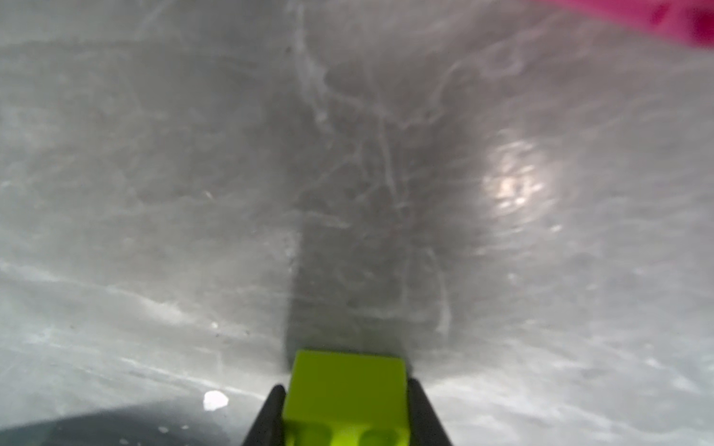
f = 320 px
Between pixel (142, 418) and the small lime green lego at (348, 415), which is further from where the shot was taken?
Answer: Pixel (142, 418).
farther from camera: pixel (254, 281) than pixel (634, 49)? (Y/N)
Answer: Y.
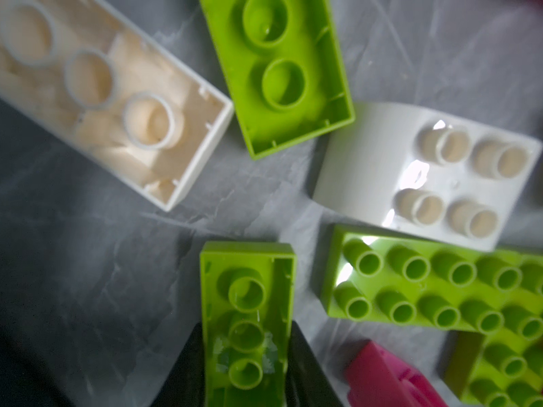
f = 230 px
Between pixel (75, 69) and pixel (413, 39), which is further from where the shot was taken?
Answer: Pixel (413, 39).
